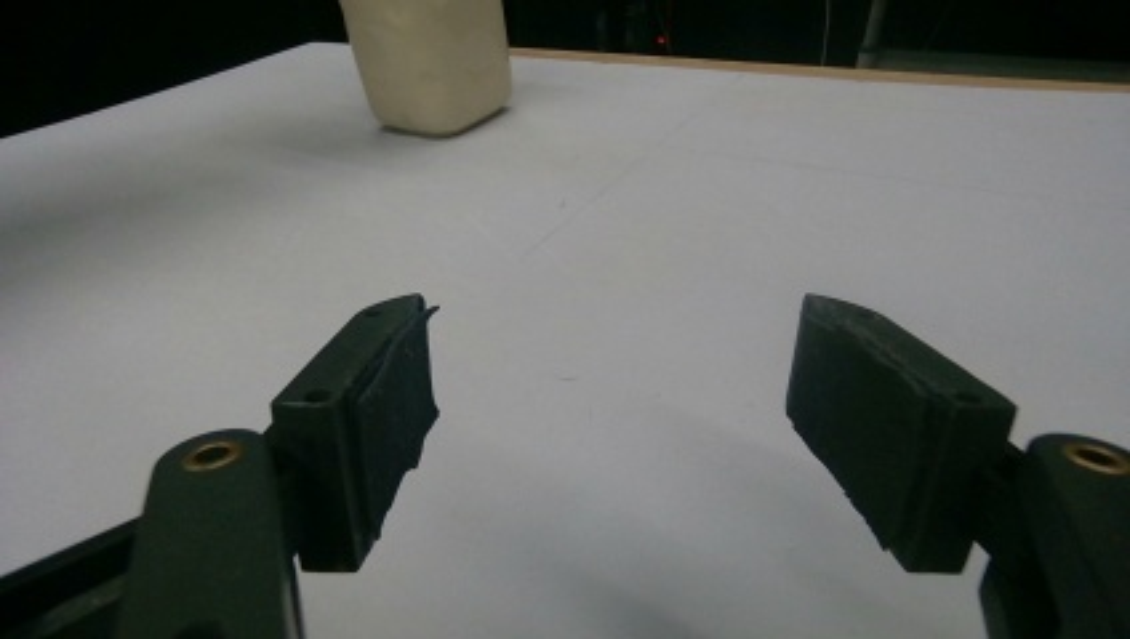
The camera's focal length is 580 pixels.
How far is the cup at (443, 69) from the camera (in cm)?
37.0
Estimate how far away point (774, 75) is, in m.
0.413
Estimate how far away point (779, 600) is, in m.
0.131
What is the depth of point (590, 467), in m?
0.164
